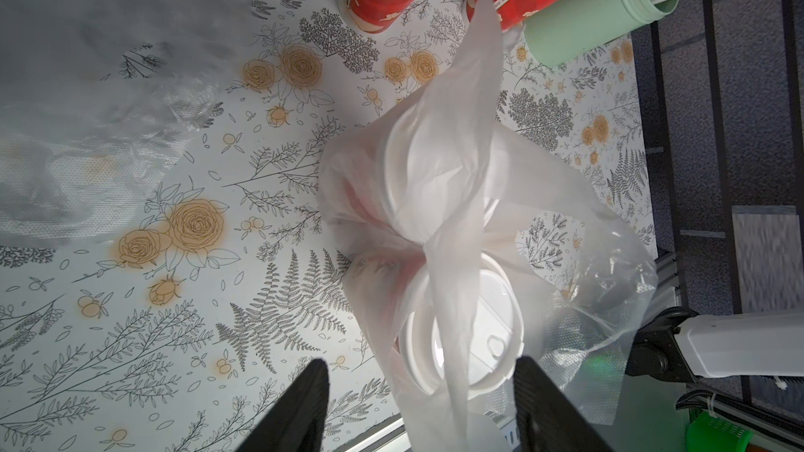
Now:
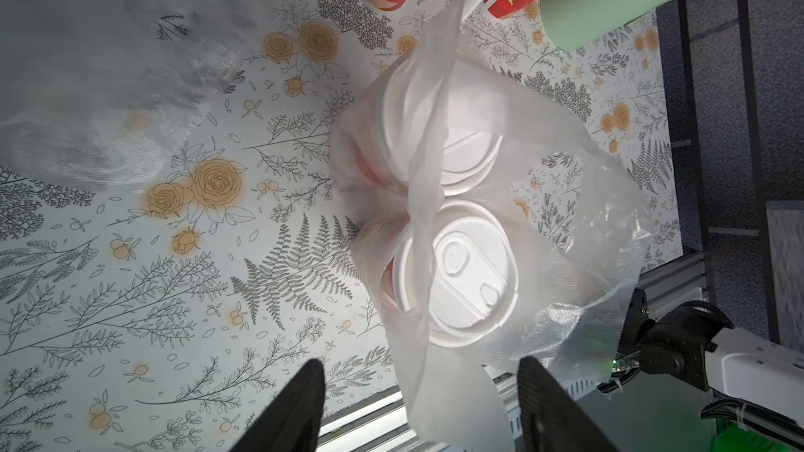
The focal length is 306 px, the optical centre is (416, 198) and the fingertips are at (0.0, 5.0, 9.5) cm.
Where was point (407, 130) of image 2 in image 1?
[418, 192]
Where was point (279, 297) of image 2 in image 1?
[268, 340]
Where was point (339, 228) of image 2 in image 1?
[330, 262]
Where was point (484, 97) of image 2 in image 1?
[491, 152]
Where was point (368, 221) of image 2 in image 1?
[360, 255]
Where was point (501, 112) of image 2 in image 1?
[504, 170]
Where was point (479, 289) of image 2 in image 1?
[487, 341]
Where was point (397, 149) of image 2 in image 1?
[403, 208]
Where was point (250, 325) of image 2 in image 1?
[239, 372]
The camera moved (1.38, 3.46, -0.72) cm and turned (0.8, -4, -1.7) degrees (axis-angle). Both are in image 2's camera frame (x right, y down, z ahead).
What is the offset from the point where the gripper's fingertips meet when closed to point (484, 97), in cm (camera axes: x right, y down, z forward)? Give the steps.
Same point in image 1: (491, 152)
Lens distortion: small
Without the rotation = (491, 152) rotated by (-0.8, 4, 1.7) degrees = (515, 158)
Disparity in y = 158 − 97 = 61 px
Pixels from centre = 158 − 198 = -40 px
Depth = (focal length × move down − pixels from centre × move ahead) ÷ disparity = (306 × 3.46 − (-40) × (-0.72)) ÷ 61 = (1058.76 − 28.8) ÷ 61 = 1029.96 ÷ 61 = 16.9 cm
Right of the camera ≈ 3.8 cm
Down from the camera ≈ -5.2 cm
Offset = (right, down, depth) − fingertips = (3.8, -5.2, 16.9) − (0.0, 5.0, 9.5) = (3.8, -10.2, 7.4) cm
If I closed now, would that point be between the fingertips? no
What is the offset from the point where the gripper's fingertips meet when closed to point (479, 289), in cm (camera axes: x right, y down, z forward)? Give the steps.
Same point in image 1: (487, 341)
Lens distortion: small
Without the rotation = (487, 341) rotated by (-0.8, 4, 1.7) degrees = (506, 351)
Disparity in y = 351 − 289 = 62 px
Pixels from centre = 351 − 198 = 153 px
Depth = (focal length × move down − pixels from centre × move ahead) ÷ disparity = (306 × 3.46 − 153 × (-0.72)) ÷ 62 = (1058.76 − (-110.16)) ÷ 62 = 1168.92 ÷ 62 = 18.9 cm
Right of the camera ≈ 3.9 cm
Down from the camera ≈ 5.3 cm
Offset = (right, down, depth) − fingertips = (3.9, 5.3, 18.9) − (0.0, 5.0, 9.5) = (3.9, 0.3, 9.4) cm
If I closed now, would that point be between the fingertips? no
